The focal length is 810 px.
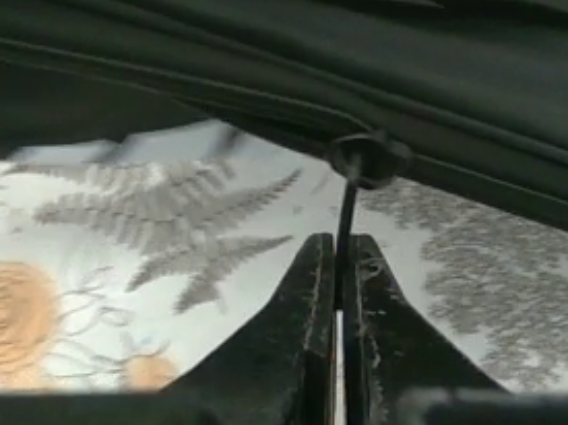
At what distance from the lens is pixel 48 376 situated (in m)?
0.28

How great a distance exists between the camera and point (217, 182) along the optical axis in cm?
31.2

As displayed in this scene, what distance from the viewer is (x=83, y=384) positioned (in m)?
0.28

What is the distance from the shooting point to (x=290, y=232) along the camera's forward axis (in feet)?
1.00

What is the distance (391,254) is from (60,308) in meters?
0.12

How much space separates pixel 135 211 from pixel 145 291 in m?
0.03

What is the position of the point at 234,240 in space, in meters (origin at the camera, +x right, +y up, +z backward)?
(-0.018, -0.010, -0.303)

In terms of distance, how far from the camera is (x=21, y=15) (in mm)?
138

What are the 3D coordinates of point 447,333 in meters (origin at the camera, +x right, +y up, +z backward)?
(0.059, -0.043, -0.292)

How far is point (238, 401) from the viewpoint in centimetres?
7.8

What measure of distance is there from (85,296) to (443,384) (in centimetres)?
22.9

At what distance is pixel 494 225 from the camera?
12.17 inches

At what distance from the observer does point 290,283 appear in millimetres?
117

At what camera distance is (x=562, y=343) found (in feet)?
0.96

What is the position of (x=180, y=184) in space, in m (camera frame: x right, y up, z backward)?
(-0.039, 0.011, -0.311)
